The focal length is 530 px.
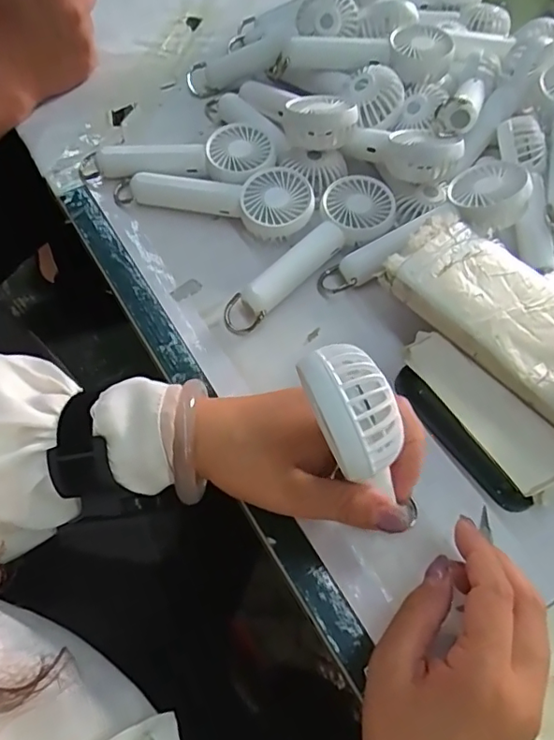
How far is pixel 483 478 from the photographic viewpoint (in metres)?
0.339

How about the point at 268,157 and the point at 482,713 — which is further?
the point at 268,157

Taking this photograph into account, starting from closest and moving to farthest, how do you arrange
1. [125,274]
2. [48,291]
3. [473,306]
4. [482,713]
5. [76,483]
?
1. [482,713]
2. [76,483]
3. [473,306]
4. [125,274]
5. [48,291]

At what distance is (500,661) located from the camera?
22.9cm

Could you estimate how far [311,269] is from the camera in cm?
40.3

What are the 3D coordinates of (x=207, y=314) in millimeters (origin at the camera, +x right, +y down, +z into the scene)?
(-52, -42, 399)

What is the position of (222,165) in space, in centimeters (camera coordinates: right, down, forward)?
(-4.5, -16.7, 43.6)

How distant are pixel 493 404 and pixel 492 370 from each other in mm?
25

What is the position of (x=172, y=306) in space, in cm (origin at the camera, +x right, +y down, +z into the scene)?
(-7.8, -4.7, 40.0)

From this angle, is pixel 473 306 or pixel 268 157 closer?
pixel 473 306

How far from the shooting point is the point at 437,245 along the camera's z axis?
14.35 inches

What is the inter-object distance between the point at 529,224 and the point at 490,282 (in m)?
0.090

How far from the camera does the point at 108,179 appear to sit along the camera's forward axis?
1.492 ft

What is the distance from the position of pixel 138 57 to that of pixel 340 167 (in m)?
0.265

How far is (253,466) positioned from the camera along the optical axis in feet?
0.905

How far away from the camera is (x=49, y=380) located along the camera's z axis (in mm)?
314

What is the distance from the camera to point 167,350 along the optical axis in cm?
38.1

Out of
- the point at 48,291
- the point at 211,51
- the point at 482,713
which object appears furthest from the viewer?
the point at 48,291

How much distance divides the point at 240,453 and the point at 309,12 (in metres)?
0.423

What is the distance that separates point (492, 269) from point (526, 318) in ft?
0.136

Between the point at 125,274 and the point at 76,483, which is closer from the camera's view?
the point at 76,483

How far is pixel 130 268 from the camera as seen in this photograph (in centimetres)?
41.3

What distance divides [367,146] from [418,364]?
0.668 feet
